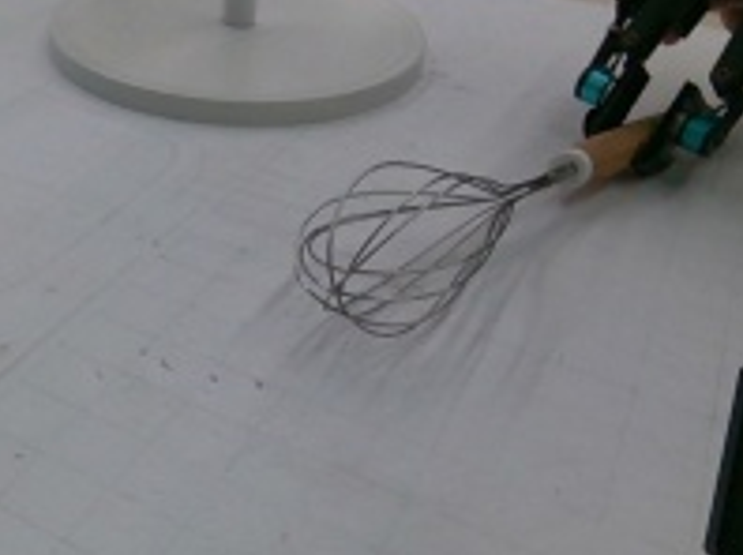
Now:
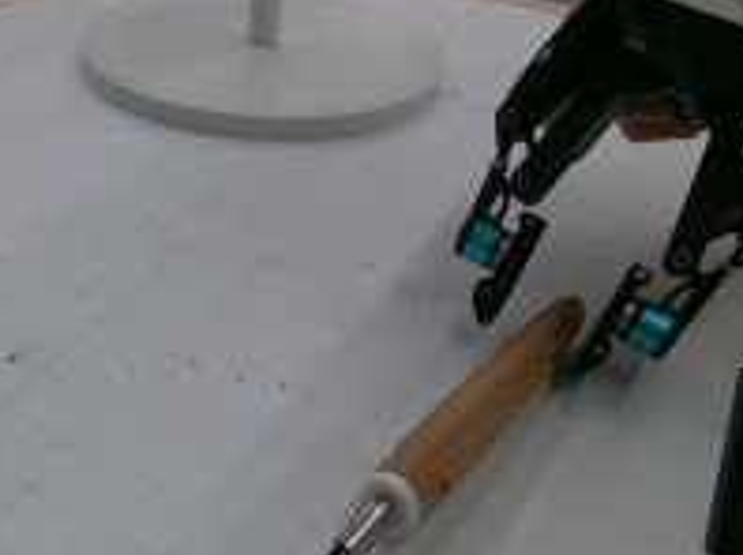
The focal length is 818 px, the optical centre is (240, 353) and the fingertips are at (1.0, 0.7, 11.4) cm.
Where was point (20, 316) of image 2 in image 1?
out of view
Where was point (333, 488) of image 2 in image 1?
[312, 494]
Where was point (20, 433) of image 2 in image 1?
out of view
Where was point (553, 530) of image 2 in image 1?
[545, 536]
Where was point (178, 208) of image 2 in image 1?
[150, 198]
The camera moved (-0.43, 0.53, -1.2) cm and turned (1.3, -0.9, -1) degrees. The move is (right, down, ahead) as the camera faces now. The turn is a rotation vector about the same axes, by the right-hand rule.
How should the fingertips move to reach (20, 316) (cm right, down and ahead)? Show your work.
Same point in image 1: out of view, so can't triangulate
Depth ≈ 29.0 cm
Right of the camera = (x − centre x) × depth / focal length = (20 − 240) × 29.0 / 818 = -7.8 cm
Down from the camera = (y − centre y) × depth / focal length = (316 − 353) × 29.0 / 818 = -1.3 cm
From the fingertips = (right, down, depth) − fingertips = (-7.8, -1.3, 29.0) − (1.0, 0.7, 11.4) = (-8.8, -2.0, 17.6) cm
Would the fingertips close on that exact spot? no
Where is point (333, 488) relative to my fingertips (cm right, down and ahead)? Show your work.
Same point in image 1: (312, 494)
Lens distortion: small
Without the rotation = (312, 494) rotated by (-1.3, 0.9, 1) degrees = (323, 515)
Shift in y = 515 − 488 = 27 px
Pixels from centre = 515 − 353 = 162 px
Depth = (focal length × move down − pixels from centre × move ahead) / shift = (818 × 0.53 − 162 × (-1.2)) / 27 = (433.54 − (-194.4)) / 27 = 627.94 / 27 = 23.3 cm
Right of the camera = (x − centre x) × depth / focal length = (333 − 240) × 23.3 / 818 = 2.6 cm
Down from the camera = (y − centre y) × depth / focal length = (488 − 353) × 23.3 / 818 = 3.8 cm
From the fingertips = (right, down, depth) − fingertips = (2.6, 3.8, 23.3) − (1.0, 0.7, 11.4) = (1.6, 3.1, 11.9) cm
Would the fingertips close on that exact spot? no
